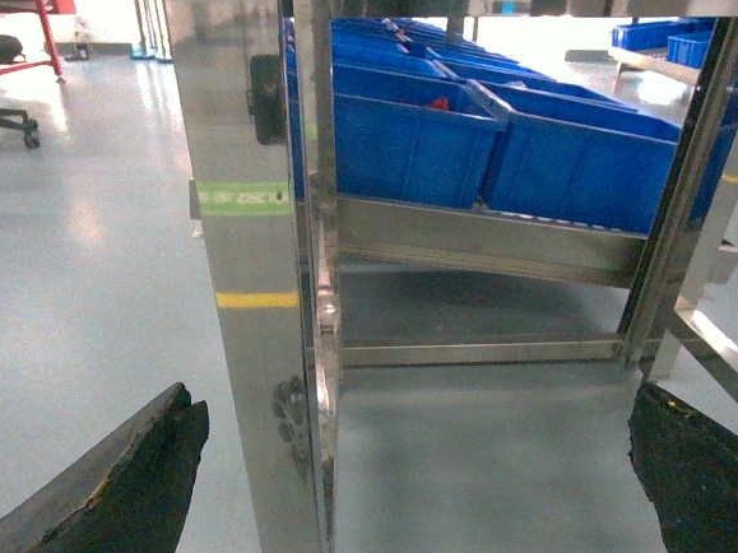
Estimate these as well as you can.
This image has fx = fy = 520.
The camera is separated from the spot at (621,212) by 95 centimetres.
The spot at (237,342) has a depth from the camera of 24 centimetres.
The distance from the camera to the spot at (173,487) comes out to 9 centimetres.
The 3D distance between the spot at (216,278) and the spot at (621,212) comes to 91 centimetres.
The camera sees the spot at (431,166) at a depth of 88 centimetres.
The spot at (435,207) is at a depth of 88 centimetres.
